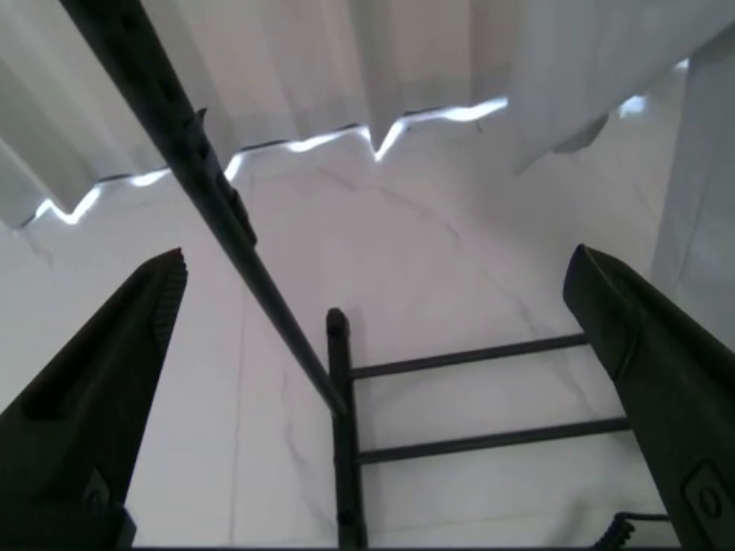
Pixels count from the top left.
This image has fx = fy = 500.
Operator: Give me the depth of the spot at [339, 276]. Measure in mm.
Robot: 1000 mm
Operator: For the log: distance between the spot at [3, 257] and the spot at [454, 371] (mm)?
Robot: 1142 mm
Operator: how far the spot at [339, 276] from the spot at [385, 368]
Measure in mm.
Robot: 225 mm
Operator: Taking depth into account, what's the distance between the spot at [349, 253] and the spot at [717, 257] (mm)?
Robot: 662 mm
